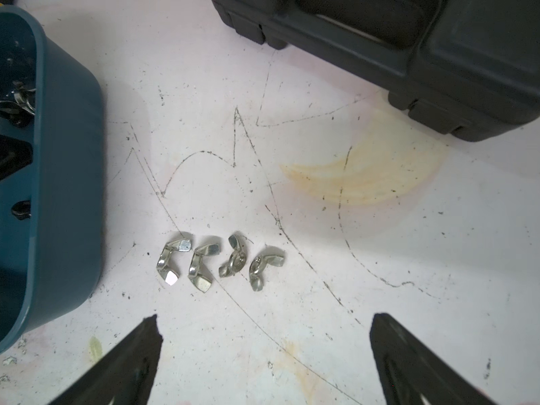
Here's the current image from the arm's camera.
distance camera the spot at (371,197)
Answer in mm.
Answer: 177 mm
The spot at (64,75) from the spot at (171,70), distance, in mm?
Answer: 84 mm
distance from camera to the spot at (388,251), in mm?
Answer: 172 mm
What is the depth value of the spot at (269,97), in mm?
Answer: 196 mm
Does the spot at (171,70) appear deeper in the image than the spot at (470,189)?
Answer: yes
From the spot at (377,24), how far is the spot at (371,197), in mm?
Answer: 117 mm
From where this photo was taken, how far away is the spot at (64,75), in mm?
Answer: 174 mm
